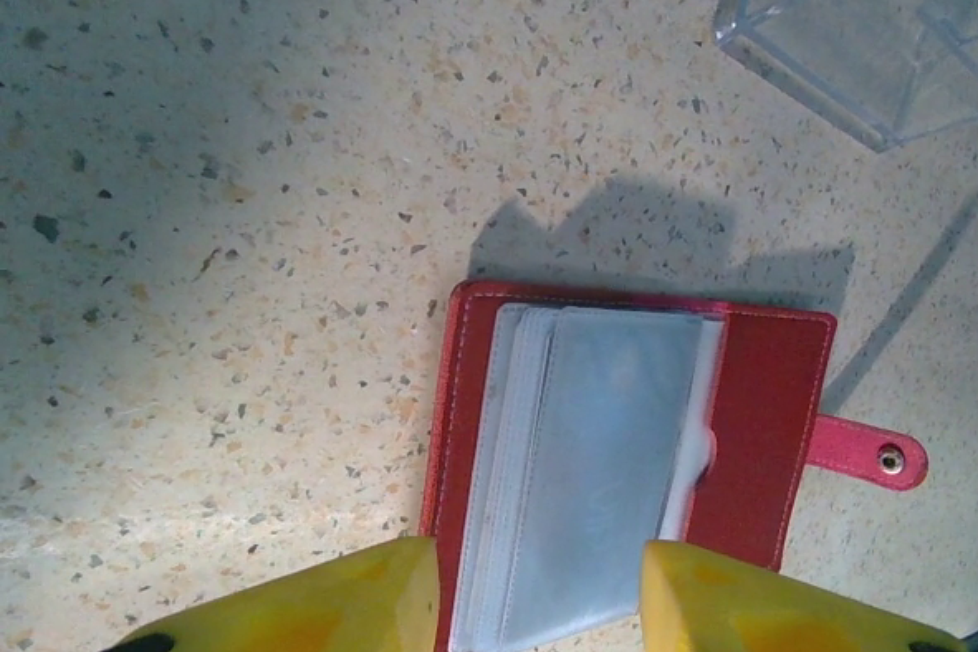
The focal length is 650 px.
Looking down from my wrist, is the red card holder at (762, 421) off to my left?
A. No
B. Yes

A.

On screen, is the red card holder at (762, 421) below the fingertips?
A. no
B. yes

A.

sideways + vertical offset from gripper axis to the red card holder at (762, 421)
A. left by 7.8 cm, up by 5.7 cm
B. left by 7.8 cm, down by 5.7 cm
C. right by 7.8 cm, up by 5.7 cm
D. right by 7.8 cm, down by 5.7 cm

D.

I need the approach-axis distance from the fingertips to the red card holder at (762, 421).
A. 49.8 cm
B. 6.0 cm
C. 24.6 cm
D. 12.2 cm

D.

